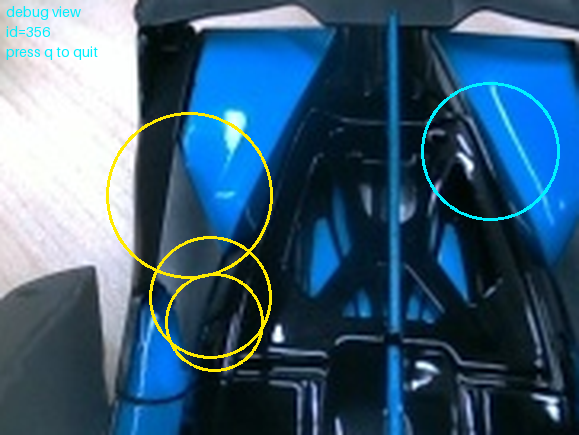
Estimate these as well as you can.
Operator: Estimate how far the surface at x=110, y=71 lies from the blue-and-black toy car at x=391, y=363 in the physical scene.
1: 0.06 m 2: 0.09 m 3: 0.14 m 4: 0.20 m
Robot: 2
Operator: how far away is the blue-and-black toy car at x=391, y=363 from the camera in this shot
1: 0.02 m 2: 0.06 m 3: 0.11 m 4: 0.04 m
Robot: 2
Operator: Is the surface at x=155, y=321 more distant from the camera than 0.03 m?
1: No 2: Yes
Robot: 2
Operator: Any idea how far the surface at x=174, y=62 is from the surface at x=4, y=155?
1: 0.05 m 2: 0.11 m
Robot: 1
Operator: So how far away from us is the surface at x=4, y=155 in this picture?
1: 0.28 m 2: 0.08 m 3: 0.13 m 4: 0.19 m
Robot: 3
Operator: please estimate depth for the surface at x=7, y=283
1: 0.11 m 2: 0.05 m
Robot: 1
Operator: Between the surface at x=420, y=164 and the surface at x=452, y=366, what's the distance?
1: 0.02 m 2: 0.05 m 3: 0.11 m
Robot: 1
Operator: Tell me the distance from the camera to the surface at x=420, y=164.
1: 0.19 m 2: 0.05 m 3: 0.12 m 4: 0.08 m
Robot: 4
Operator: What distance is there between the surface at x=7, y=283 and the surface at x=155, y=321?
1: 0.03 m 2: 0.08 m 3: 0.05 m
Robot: 3
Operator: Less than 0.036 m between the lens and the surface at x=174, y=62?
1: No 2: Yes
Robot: 1
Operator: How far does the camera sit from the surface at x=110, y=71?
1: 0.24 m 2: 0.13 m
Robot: 2
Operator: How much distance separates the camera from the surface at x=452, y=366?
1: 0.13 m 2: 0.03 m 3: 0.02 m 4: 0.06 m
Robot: 4
